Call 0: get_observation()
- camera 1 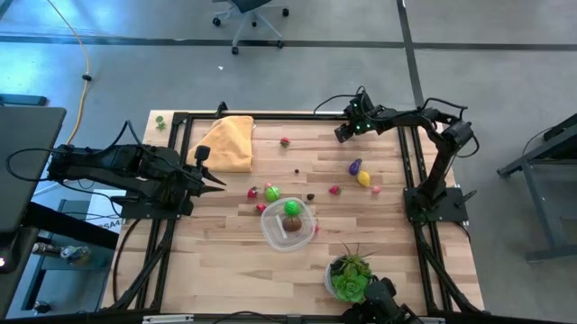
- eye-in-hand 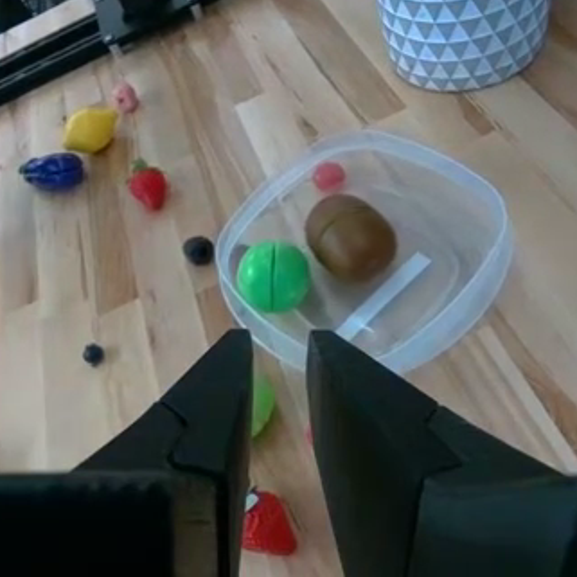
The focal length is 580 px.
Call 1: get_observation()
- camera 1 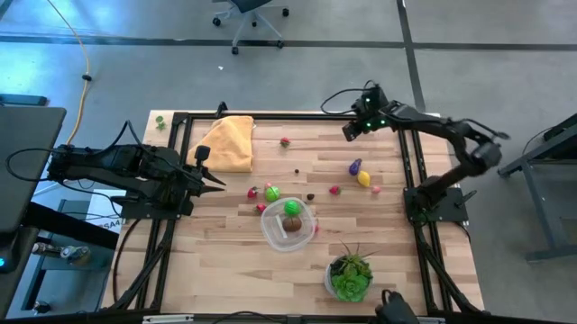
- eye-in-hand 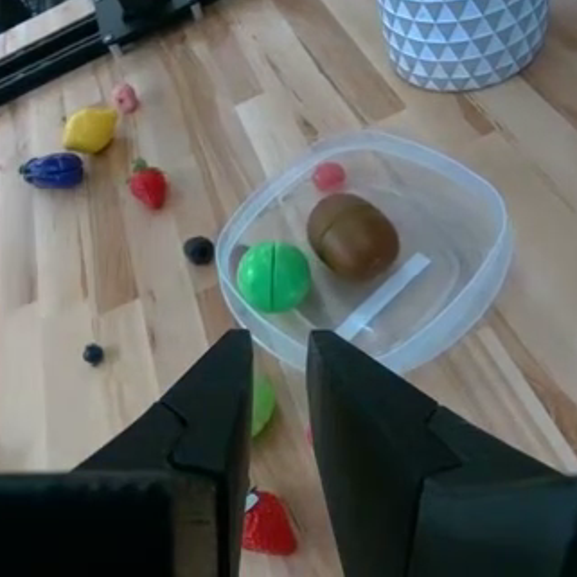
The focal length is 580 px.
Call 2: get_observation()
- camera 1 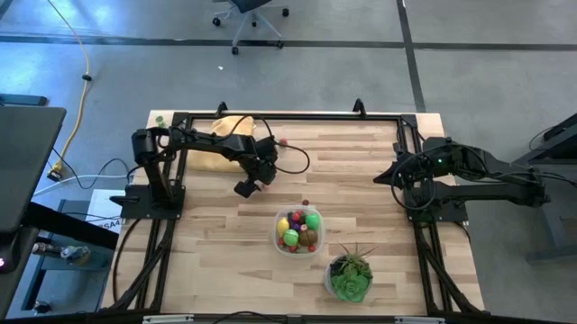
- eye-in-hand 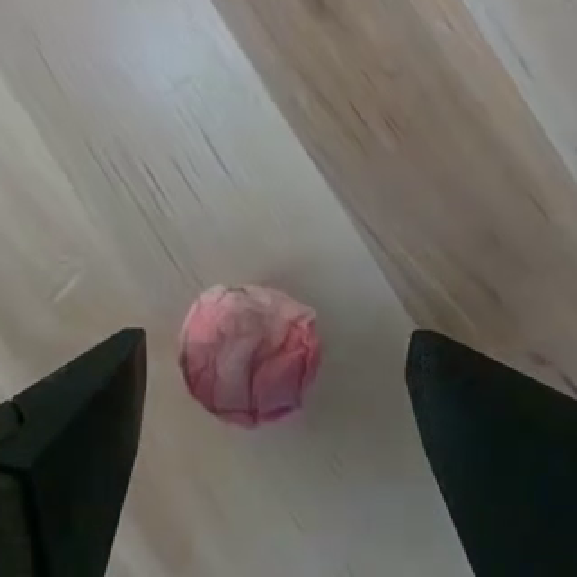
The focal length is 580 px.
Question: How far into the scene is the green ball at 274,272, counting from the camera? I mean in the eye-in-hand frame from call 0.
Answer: 0.375 m

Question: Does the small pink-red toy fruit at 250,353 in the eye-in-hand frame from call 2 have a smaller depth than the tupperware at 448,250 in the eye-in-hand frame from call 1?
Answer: yes

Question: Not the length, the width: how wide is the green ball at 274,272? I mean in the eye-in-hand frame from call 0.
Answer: 0.049 m

